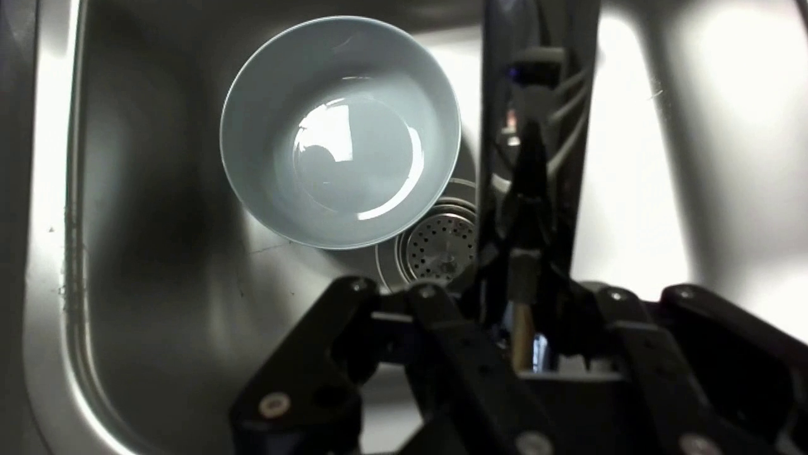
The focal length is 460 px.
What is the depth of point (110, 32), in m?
0.300
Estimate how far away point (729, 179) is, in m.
0.335
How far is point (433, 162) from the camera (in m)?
0.388
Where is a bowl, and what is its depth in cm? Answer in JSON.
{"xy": [341, 128], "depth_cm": 41.0}
